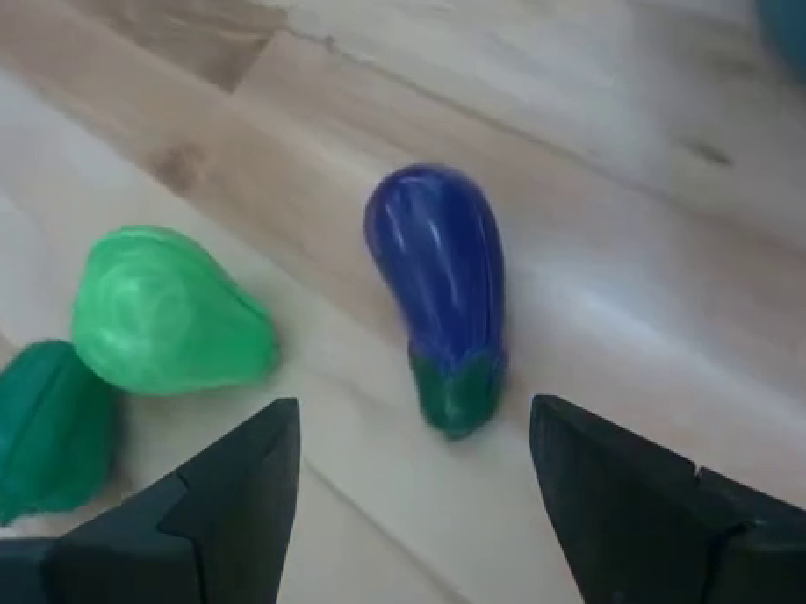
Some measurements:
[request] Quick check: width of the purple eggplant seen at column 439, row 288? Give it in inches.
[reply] 1.1
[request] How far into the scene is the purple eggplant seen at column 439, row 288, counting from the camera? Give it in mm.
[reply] 142
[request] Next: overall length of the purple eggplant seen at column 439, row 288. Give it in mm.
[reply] 70
